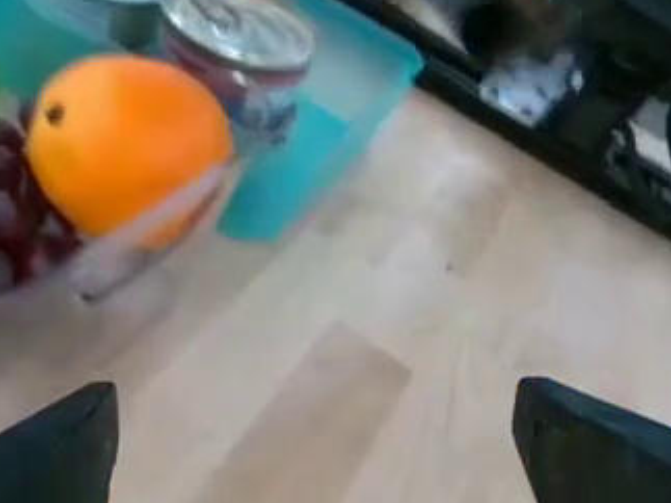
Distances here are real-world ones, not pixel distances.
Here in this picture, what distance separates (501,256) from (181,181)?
0.263 m

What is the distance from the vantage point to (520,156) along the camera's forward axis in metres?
0.553

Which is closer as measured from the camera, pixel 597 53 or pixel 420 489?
pixel 420 489

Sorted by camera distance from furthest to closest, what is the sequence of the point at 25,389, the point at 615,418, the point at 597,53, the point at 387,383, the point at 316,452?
1. the point at 597,53
2. the point at 387,383
3. the point at 316,452
4. the point at 25,389
5. the point at 615,418

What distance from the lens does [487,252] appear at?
0.443m

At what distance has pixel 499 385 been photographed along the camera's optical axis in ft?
1.181

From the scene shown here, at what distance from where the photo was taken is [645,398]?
1.309 ft

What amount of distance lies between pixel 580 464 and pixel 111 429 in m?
0.066

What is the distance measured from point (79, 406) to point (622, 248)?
484 mm

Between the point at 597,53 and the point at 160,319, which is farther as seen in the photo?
the point at 597,53

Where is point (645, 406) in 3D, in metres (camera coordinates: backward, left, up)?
(-0.394, -0.172, -0.087)

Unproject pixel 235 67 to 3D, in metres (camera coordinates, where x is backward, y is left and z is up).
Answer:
(-0.326, 0.049, 0.089)

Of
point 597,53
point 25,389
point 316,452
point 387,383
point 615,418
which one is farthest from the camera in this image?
point 597,53

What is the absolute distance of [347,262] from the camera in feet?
1.257

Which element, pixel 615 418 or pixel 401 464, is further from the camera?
pixel 401 464

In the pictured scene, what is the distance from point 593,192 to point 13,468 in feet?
1.777

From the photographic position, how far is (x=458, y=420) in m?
0.332

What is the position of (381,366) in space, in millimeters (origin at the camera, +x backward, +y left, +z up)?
(-337, -22, -58)

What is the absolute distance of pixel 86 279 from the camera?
0.191 meters

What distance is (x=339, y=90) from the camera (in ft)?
1.596

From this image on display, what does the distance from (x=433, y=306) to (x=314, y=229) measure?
0.262ft

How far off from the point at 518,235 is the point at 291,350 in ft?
0.697

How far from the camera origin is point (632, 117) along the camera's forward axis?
543mm
